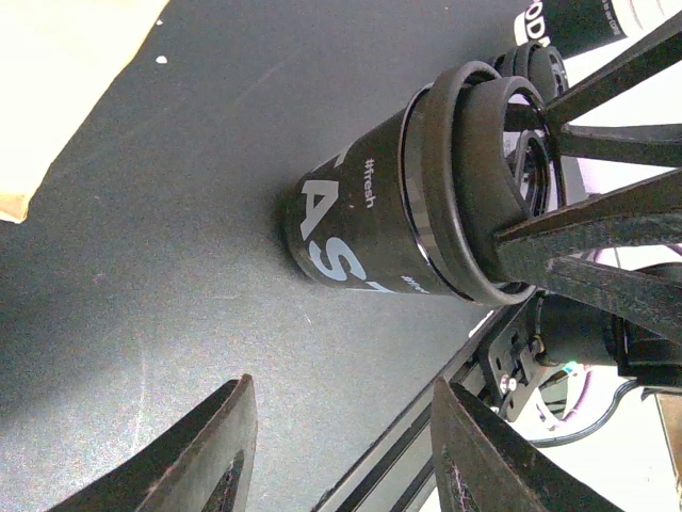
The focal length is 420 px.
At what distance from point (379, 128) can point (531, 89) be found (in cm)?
5.5

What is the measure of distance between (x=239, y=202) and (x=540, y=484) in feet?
0.577

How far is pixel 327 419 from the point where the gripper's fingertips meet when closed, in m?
0.137

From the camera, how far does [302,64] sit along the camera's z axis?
0.785 ft

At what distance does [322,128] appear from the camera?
0.244 metres

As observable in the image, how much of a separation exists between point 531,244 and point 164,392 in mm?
147

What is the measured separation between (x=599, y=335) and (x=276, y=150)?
0.922 ft

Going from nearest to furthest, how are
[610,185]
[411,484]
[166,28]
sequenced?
[166,28], [411,484], [610,185]

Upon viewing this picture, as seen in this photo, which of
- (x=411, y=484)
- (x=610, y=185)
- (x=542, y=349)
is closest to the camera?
(x=411, y=484)

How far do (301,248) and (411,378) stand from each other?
127 mm

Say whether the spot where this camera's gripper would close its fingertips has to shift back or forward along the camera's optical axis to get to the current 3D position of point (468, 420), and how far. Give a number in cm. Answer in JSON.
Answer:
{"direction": "back", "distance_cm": 2.4}

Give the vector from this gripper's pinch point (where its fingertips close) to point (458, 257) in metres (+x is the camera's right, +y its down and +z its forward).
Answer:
(0.036, -0.034, 0.036)

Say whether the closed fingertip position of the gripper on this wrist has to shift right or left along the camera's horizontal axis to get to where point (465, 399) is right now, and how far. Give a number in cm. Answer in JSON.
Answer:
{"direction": "right", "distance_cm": 2.3}

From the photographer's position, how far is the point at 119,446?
0.156 metres

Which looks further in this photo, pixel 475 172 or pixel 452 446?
pixel 475 172

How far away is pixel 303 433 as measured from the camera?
211 millimetres

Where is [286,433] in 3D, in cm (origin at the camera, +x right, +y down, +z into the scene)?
(-2.8, 8.5, 20.4)

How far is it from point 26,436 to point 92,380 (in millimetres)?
25

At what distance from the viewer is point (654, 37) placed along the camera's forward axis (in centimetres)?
13.8

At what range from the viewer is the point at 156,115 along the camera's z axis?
0.589 feet

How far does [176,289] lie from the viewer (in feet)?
0.581

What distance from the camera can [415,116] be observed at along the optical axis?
0.142 meters

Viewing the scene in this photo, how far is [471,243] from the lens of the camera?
134 mm

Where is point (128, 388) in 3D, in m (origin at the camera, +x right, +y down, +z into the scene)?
(-0.082, 0.050, 0.160)

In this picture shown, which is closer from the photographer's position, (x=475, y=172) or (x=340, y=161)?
(x=475, y=172)

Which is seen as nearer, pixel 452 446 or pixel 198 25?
pixel 452 446

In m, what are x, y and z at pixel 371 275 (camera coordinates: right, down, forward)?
(0.012, 0.007, 0.170)
